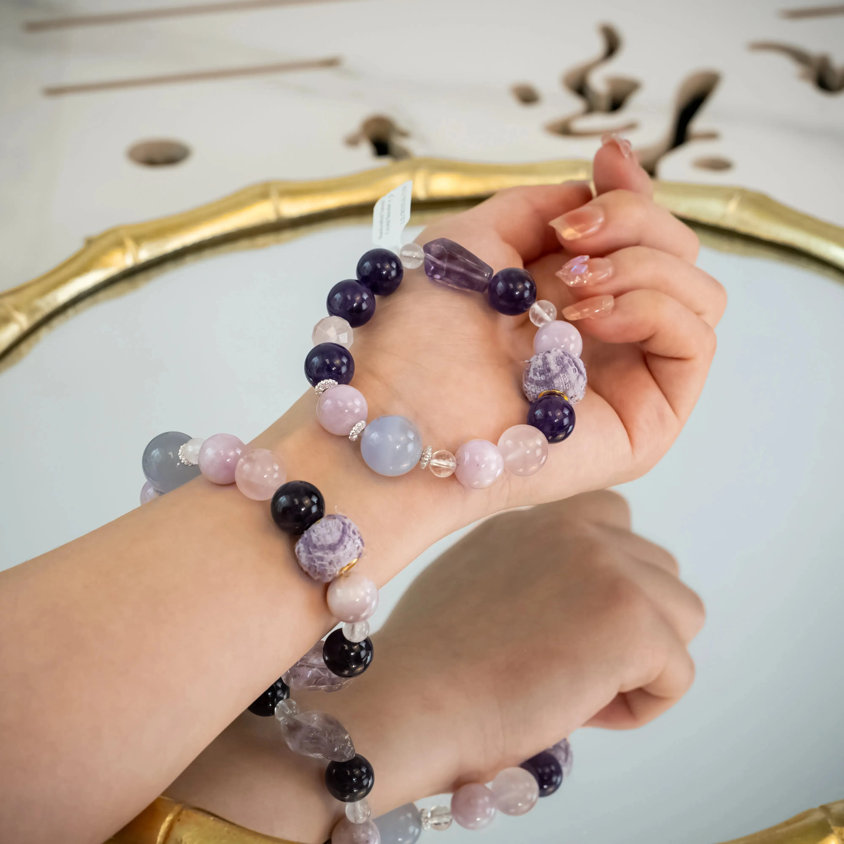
Roughly how far is the pale pink bead @ <352, 597> from the point at <791, 663> in the actual scene? Use a full sentence. From the pale pink bead @ <352, 597> to the point at <791, 663> it is 4.2 in.
How far away from the viewer does the white paper price tag sit? Use a full sentence. In this image, the depth of the white paper price tag is roughly 13.9 in.
Looking at this photo, would you say the pale pink bead @ <352, 597> is nearer to the camera than the lavender kunzite bead @ <456, 266>? Yes
Is the purple amethyst bead @ <329, 547> farther from the camera than the point at <108, 491>? No
Which is the more faraway one, the point at <191, 405> or the point at <301, 552>? Use a full sentence. Measured from the camera, the farther of the point at <191, 405> and the point at <301, 552> is the point at <191, 405>.
If I'm looking through this camera, how far away is the grey bead @ <166, 462>? Use a full sentence. The picture puts the grey bead @ <166, 462> at a depth of 13.1 in.
Tell me if the point at <791, 663> is beyond 5.2 in from the camera. Yes
